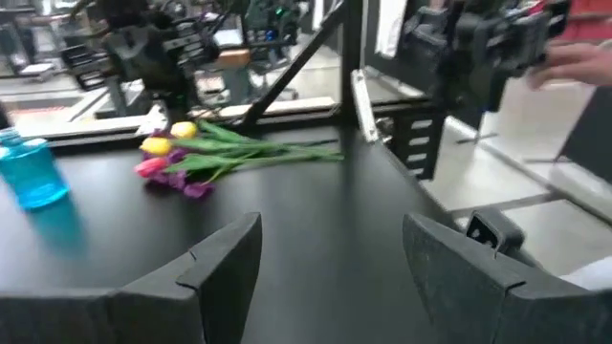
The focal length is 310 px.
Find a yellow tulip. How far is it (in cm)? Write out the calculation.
Pixel: (184, 130)
Opposite edges: (171, 129), (196, 129)
Size in the image = 196 - 171 = 25 px
Actual size: about 4.4 cm
Depth = focal length * actual size / size in the image = 310 * 4.4 / 25 = 54.6 cm
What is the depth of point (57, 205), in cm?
45.0
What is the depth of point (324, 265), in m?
0.34
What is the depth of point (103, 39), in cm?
39.5
